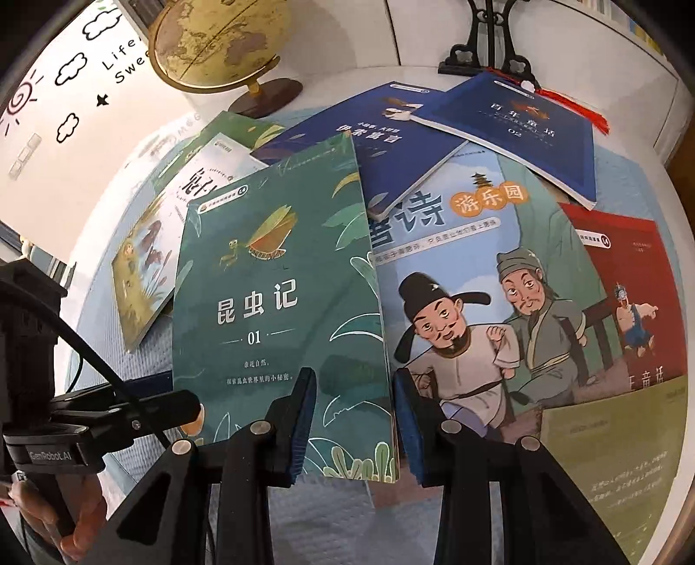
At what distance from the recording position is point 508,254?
131 millimetres

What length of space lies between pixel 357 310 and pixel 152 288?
20.7 centimetres

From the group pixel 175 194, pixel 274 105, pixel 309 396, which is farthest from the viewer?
pixel 274 105

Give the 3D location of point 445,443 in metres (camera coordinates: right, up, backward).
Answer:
(0.028, -0.040, -0.069)

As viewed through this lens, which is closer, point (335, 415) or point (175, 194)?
point (335, 415)

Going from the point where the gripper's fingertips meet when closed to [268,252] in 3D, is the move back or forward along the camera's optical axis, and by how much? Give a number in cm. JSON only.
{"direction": "forward", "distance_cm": 3.8}

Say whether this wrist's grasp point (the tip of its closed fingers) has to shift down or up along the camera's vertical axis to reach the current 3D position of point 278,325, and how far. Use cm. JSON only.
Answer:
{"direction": "up", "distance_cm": 2.6}

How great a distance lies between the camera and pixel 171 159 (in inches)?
12.70

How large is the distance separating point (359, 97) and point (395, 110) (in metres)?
0.066

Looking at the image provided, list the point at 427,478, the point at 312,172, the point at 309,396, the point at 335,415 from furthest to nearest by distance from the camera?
the point at 312,172 → the point at 335,415 → the point at 309,396 → the point at 427,478

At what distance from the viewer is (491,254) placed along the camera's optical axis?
0.133 meters

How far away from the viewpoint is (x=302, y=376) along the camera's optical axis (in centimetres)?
11.1

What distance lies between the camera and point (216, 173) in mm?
228

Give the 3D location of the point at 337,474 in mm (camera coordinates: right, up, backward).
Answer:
(-7, -84, -116)

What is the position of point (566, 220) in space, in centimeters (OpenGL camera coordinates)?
(14.2, 5.7, -12.7)

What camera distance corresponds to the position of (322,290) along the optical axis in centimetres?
14.7

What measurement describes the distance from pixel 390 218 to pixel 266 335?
0.338 ft

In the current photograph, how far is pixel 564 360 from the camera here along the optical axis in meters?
0.105

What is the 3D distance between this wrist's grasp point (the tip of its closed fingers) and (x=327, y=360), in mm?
17

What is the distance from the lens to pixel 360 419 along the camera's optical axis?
12.0cm

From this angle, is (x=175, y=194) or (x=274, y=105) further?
(x=274, y=105)

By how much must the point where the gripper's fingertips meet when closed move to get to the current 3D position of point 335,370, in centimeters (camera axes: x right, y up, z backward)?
(-0.9, 0.5, -0.3)

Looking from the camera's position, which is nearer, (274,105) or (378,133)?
(378,133)

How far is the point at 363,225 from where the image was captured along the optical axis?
15.0cm

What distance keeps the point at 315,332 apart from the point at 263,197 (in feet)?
0.388

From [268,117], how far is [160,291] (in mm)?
278

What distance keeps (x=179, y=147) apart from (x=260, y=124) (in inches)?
8.64
